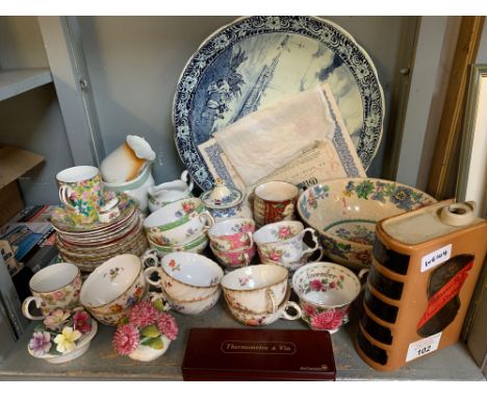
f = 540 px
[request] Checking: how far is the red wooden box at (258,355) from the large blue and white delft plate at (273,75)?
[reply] About 48.0 centimetres
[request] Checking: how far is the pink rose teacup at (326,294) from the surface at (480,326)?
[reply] About 21.7 centimetres
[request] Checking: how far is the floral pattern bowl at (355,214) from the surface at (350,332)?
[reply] About 24.6 centimetres
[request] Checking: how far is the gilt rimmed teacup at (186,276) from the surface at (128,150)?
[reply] About 25.4 centimetres
